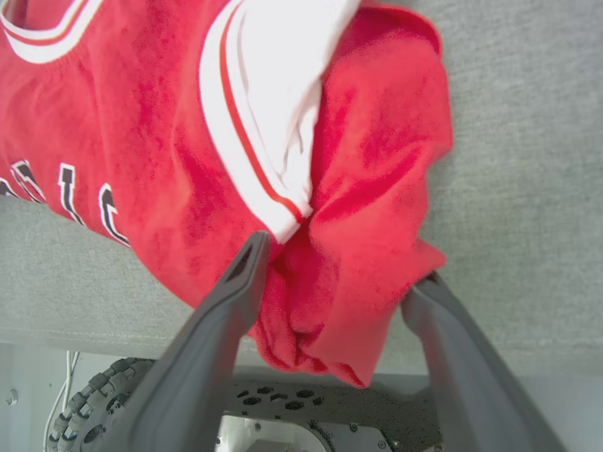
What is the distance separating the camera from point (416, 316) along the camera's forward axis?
0.273 ft

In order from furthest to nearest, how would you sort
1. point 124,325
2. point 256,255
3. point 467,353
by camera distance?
point 124,325 > point 256,255 > point 467,353

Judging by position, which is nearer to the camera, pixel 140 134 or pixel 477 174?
pixel 477 174

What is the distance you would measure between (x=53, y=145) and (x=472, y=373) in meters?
0.206

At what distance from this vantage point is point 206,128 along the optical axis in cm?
12.2

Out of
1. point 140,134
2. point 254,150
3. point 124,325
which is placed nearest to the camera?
point 254,150

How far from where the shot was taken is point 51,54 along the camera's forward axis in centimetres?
16.9

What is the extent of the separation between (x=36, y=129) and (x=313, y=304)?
17.4 cm

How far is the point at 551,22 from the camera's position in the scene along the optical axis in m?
0.102

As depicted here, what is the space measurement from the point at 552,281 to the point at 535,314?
1.5cm

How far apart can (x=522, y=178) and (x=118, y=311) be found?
228mm

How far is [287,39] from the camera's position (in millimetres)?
106

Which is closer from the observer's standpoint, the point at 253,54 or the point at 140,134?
the point at 253,54

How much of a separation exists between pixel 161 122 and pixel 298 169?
71 millimetres

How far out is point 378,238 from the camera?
0.096 metres

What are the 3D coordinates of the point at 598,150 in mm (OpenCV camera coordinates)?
(107, -27, 99)

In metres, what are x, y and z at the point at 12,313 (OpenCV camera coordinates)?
(-0.222, 0.068, 0.243)

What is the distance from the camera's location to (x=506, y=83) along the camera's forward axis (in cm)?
10.8

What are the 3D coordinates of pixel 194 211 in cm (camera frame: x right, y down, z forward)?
(-4.3, -0.6, 12.7)

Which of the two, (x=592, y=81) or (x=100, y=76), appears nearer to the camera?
(x=592, y=81)

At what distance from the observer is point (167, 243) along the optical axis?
0.430 feet

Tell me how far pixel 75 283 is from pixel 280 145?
0.605 ft

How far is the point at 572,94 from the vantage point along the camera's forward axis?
3.92 inches
